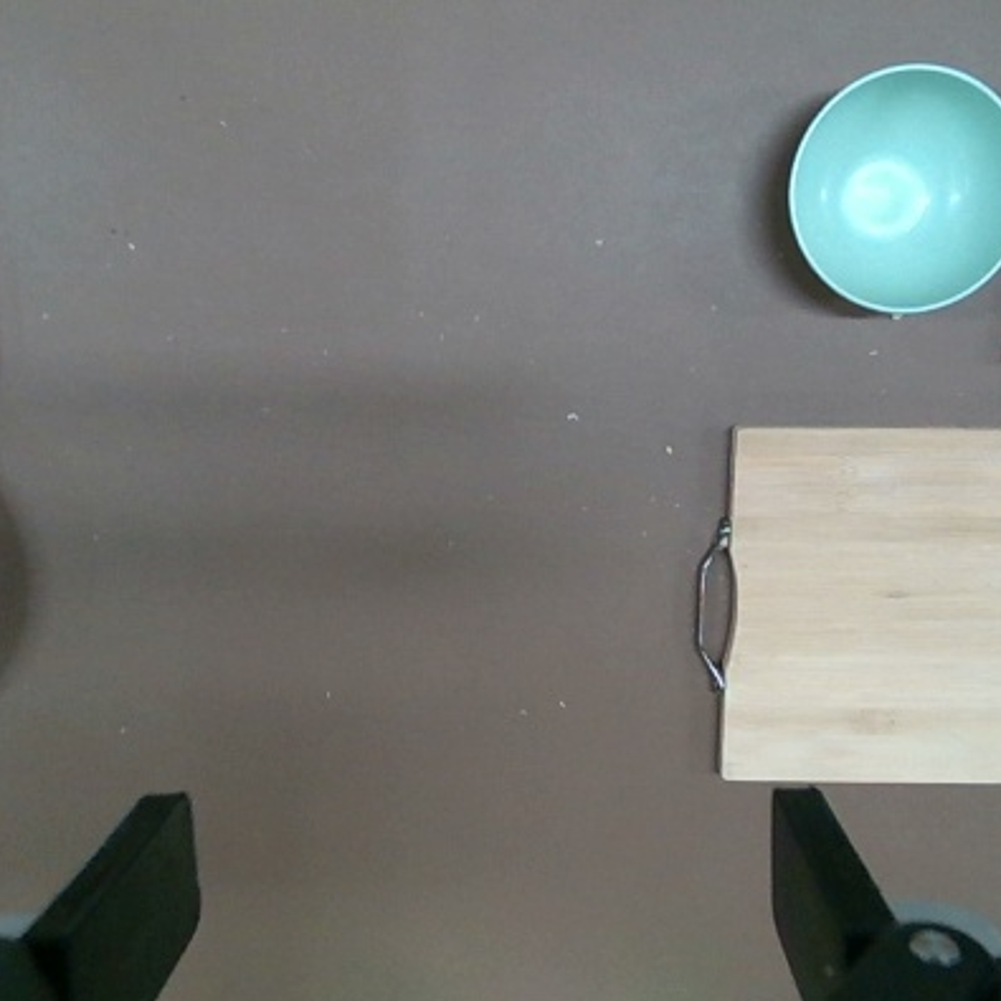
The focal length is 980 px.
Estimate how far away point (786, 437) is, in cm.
60.3
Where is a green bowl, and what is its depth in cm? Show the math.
Pixel: (913, 178)
Opposite edges: (911, 64), (911, 312)
Size in pixels = 312 - 64 = 248 px
Real size ≈ 13.5 cm
Distance from the camera = focal length * real size / size in pixels = 980 * 13.5 / 248 = 53.3 cm
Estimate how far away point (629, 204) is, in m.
0.59
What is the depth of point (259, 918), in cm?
68.8
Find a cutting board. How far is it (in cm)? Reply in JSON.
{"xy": [918, 624], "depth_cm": 62.4}
